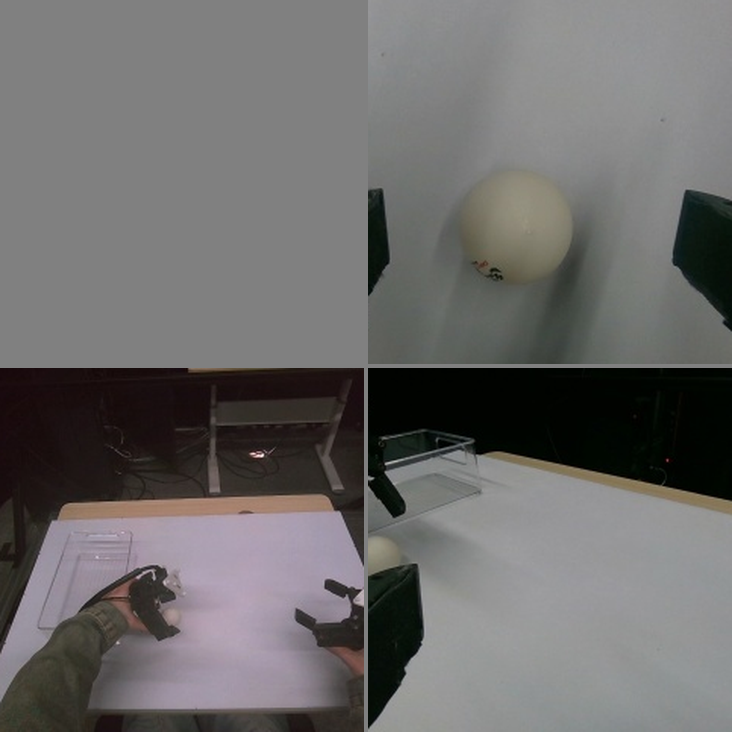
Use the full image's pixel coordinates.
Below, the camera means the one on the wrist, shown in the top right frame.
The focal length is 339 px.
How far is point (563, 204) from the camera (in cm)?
11.5
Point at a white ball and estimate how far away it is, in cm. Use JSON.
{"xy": [517, 226], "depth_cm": 10.6}
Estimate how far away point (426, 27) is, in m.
0.156
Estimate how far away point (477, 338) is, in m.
0.140
